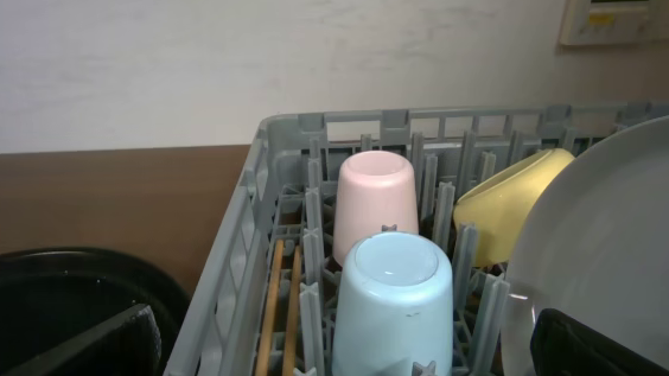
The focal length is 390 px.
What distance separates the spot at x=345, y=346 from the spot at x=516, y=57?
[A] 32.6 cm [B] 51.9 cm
B
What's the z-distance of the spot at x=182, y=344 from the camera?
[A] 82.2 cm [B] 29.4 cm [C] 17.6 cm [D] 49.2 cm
C
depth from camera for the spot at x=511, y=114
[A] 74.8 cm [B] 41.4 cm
B
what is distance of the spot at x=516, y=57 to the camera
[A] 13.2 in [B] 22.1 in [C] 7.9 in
B
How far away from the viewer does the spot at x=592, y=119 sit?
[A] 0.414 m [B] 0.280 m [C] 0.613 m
A
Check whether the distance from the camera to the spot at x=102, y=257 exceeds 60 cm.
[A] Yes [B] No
B
